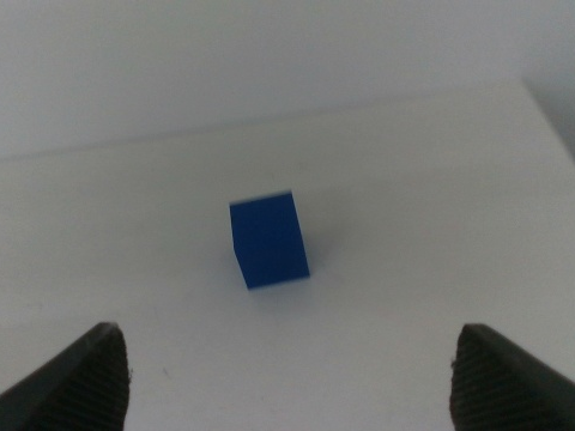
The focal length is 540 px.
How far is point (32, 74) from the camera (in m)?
0.552
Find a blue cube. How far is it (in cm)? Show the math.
Pixel: (268, 241)
Edges: (258, 198), (276, 282)
Span in pixels = sqrt((276 - 258)**2 + (282 - 198)**2) = 86 px
Real span ~ 6.6 cm
Depth = focal length * real span / span in pixels = 540 * 6.6 / 86 = 41.4 cm
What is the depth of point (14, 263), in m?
0.495
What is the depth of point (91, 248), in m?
0.491
